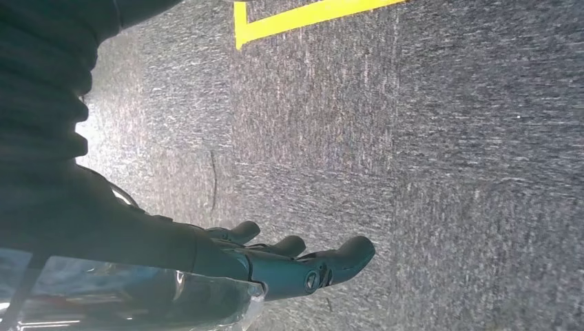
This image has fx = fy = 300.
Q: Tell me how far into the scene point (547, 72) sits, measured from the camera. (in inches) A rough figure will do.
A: 17in
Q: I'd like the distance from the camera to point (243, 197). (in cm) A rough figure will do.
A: 85cm
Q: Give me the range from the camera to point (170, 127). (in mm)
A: 1012mm
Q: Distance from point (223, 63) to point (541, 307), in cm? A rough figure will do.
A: 85cm
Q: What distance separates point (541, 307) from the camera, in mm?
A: 482mm
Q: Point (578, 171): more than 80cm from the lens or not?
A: no
